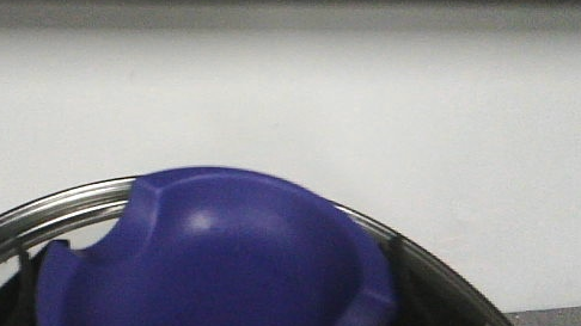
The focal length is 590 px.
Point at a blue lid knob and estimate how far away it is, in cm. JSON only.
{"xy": [234, 302], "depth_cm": 10.9}
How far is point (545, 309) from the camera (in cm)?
54.0
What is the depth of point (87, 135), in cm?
39.9
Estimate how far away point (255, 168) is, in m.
0.431
